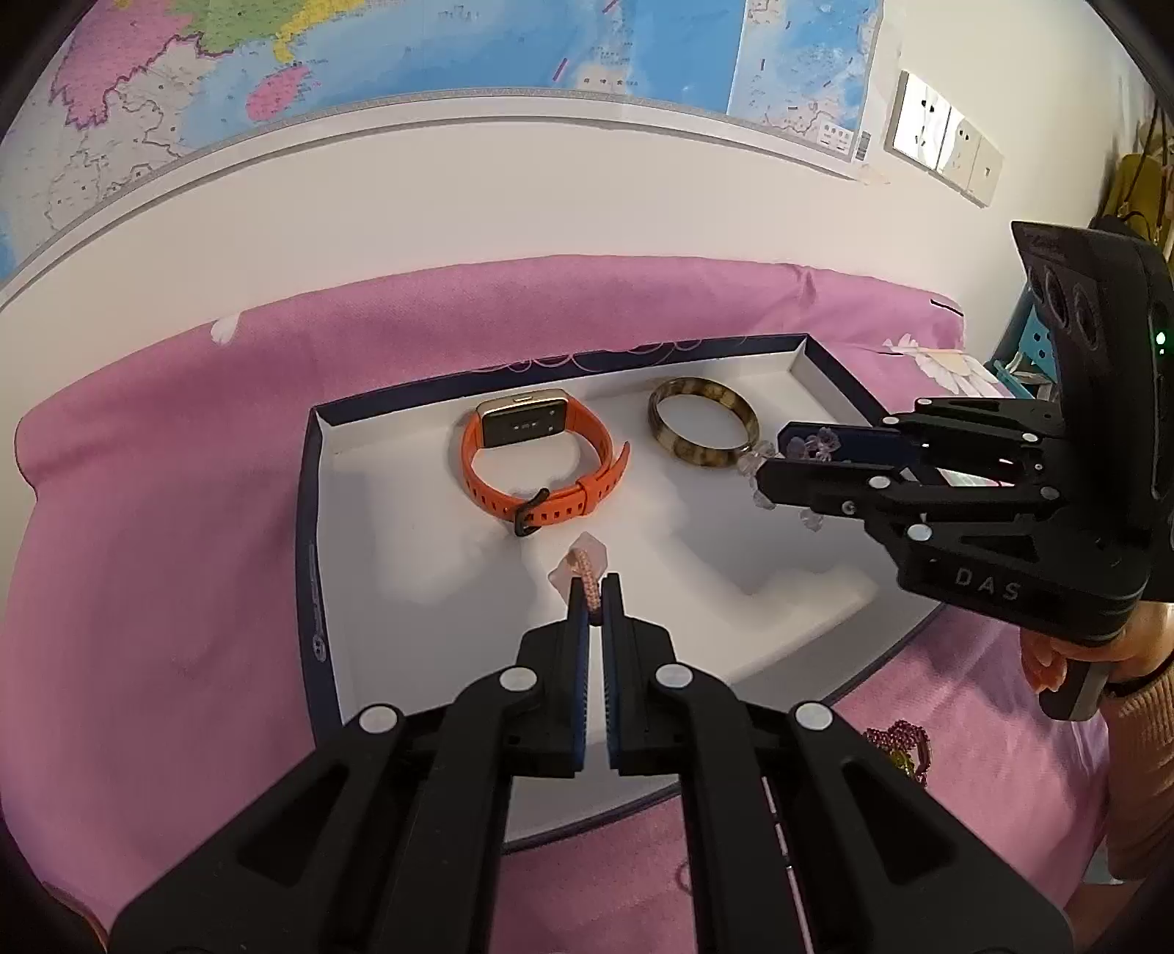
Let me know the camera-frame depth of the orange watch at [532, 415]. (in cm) About 20.5 cm from the camera.
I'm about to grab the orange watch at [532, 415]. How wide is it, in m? Around 0.068 m, I'd say.
